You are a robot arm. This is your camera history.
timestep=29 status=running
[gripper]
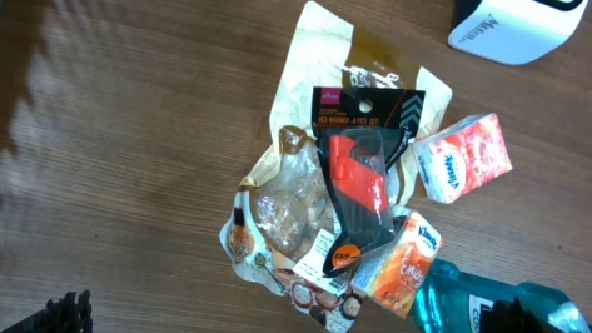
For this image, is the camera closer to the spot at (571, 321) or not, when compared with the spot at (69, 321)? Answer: no
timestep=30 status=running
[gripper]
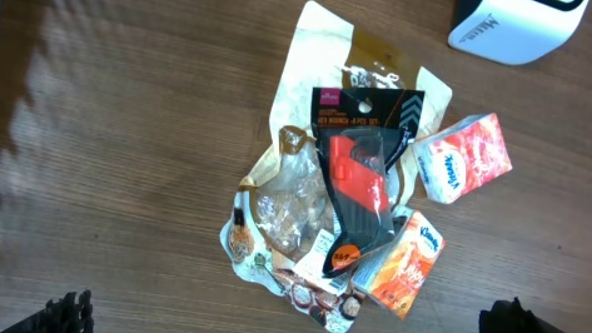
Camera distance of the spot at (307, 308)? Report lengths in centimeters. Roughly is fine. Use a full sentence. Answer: The z-distance from the camera to the spot at (307, 308) is 31cm.
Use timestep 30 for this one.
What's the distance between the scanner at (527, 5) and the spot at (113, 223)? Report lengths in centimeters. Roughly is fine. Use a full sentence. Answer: The estimated distance from the spot at (113, 223) to the scanner at (527, 5) is 35cm.
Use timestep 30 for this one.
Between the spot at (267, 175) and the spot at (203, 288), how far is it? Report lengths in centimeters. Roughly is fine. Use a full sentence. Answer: The vector from the spot at (203, 288) to the spot at (267, 175) has a length of 10cm.
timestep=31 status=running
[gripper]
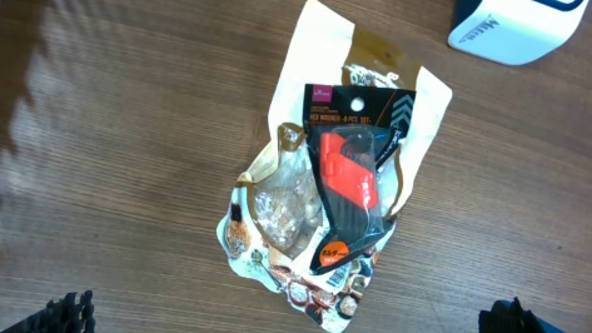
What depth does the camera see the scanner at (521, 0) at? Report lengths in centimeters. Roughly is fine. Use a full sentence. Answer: From the lens, the scanner at (521, 0) is about 32cm away.
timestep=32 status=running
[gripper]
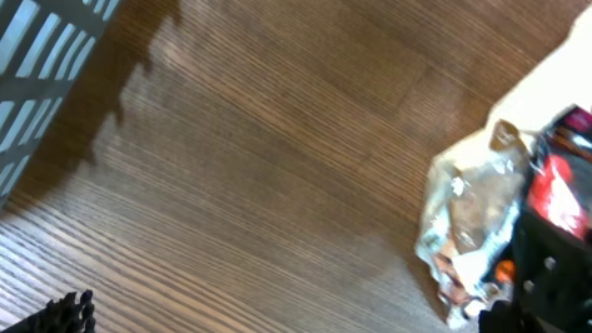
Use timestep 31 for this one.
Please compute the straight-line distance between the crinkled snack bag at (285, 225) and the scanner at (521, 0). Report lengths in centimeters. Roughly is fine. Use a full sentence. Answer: The vector from the crinkled snack bag at (285, 225) to the scanner at (521, 0) has a length of 25cm.
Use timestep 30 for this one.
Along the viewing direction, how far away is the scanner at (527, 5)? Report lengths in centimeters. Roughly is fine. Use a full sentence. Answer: The scanner at (527, 5) lies at roughly 32cm from the camera.
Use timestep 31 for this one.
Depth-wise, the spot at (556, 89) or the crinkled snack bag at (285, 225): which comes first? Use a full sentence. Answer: Looking at the spot at (556, 89) and the crinkled snack bag at (285, 225), the camera sits closer to the crinkled snack bag at (285, 225).
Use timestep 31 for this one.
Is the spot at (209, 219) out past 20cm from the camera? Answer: yes
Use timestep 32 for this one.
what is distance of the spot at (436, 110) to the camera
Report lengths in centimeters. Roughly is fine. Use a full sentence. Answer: The distance between the lens and the spot at (436, 110) is 31cm.
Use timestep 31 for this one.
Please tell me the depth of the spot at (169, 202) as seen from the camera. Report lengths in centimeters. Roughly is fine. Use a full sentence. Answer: From the look of it, the spot at (169, 202) is 30cm from the camera.
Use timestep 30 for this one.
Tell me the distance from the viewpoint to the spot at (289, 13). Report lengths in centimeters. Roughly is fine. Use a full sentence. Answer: Relative to the camera, the spot at (289, 13) sits at a depth of 33cm.
